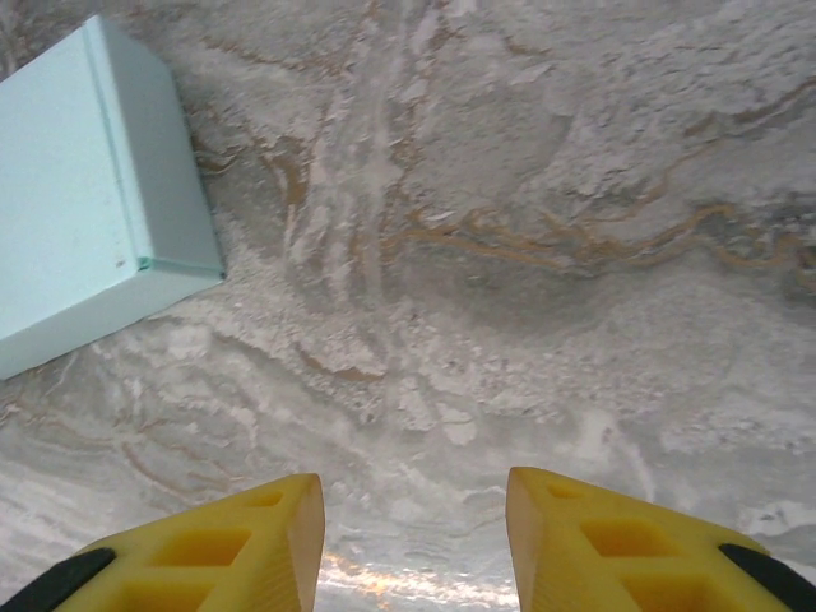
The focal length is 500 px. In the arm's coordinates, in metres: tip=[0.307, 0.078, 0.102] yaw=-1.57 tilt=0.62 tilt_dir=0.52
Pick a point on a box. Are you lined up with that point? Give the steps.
Box: at (109, 239)
Spot straight below the gripper: (496, 425)
Gap right in the picture: about -0.133 m
Gap up in the picture: about 0.070 m
Picture right, in the arm's axes = (cos(yaw), sin(yaw)) = (cos(-1.57), sin(-1.57)) = (0.001, -1.000)
Picture up, in the arm's axes = (-sin(yaw), cos(yaw)) = (1.000, 0.001)
Move = gap right * picture right + gap up * picture up = -0.133 * (0.001, -1.000) + 0.070 * (1.000, 0.001) = (0.070, 0.133) m
Target = tip + move = (0.307, 0.078) + (0.070, 0.133) = (0.377, 0.211) m
Length of the move = sqrt(0.070^2 + 0.133^2) = 0.150 m
Lined up (within 0.02 m)? 0.150 >= 0.02, so no
